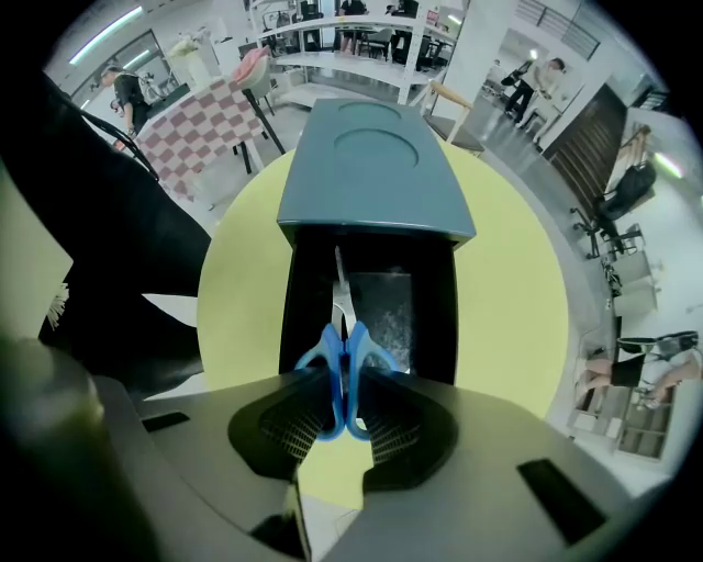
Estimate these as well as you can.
[request] how far behind the point at 450,227, depth-wise, is the point at 270,334?
[reply] 0.051 metres
[request] How far would I have to move to get from the point at 254,181 to the point at 270,334 in a straight line?
[reply] 0.215 metres
[request] How far is the point at 246,211 to the point at 230,268?
[reply] 0.080 metres
[request] Camera distance of the point at 230,268?
[reply] 0.173 metres
[request] In this picture, how far from the camera is the point at 254,181?
[reply] 0.199 metres
[request] What's the z-distance of the point at 250,291 from the camera?
[reply] 0.171 metres
[request] How much distance separates the camera from the point at 246,211?
[reply] 0.189 metres
